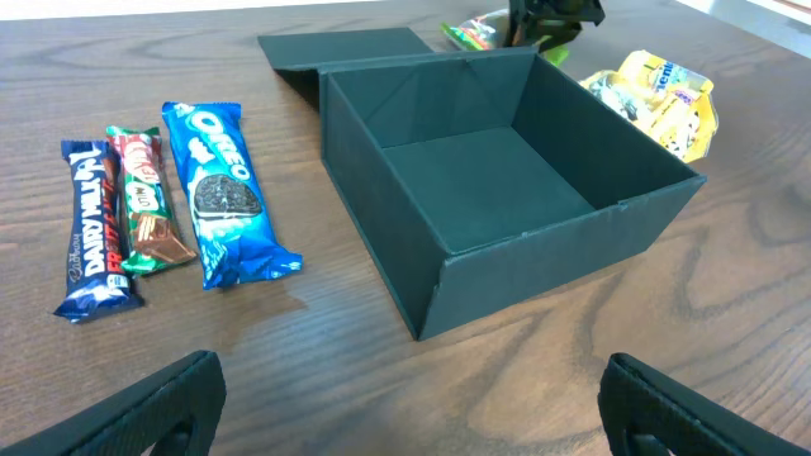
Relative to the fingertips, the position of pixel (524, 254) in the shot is higher.
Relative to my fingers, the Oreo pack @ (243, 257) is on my left.
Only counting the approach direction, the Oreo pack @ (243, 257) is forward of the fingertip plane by 13 cm.
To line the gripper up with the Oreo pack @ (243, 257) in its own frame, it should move 9 cm to the left and 5 cm down.
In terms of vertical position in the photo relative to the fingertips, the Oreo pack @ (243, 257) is further up.
